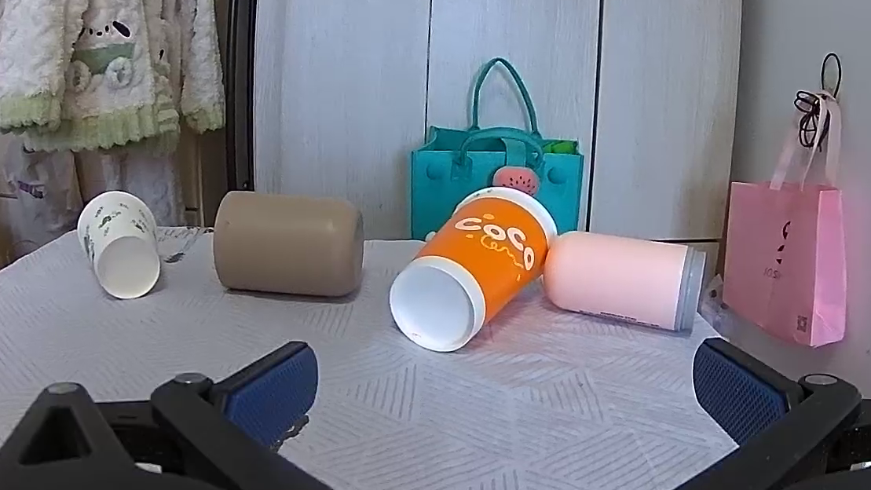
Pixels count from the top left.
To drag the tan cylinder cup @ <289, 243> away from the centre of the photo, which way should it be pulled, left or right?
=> left
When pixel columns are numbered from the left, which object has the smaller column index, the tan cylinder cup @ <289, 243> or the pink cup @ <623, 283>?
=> the tan cylinder cup
